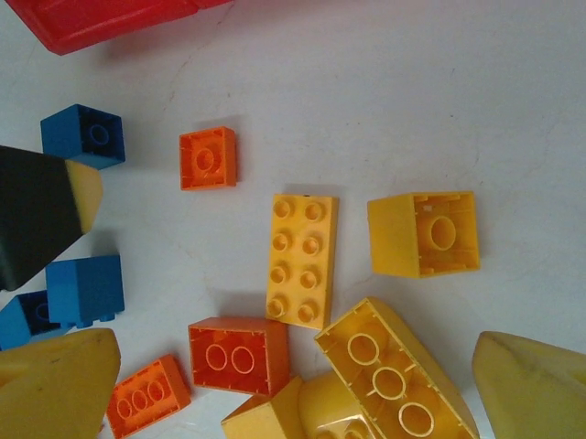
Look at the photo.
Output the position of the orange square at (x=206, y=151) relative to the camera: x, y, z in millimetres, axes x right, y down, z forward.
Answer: (-47, -37, 197)
